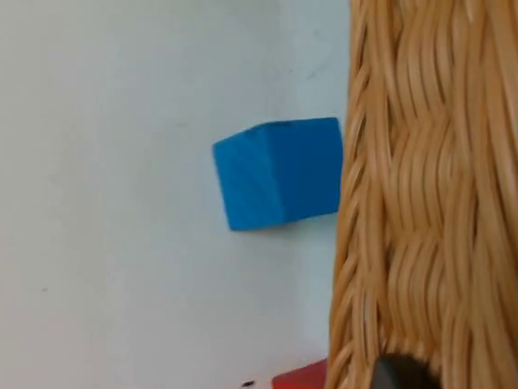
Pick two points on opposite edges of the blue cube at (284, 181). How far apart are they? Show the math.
Physical size ≈ 5.1 cm
Endpoints: (272, 122), (293, 221)
Apparent size = sqrt((293 - 272)^2 + (221 - 122)^2) = 101 px
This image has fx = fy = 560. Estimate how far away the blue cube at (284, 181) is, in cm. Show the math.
Distance = focal length * physical size / apparent size = 560 * 5.1 / 101 = 28.3 cm
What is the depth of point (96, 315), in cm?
27.7
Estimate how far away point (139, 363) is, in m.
0.286
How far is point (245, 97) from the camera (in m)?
0.337
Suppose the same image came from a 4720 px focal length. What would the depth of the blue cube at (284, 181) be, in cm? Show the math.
Distance = focal length * physical size / apparent size = 4720 * 5.1 / 101 = 238.3 cm
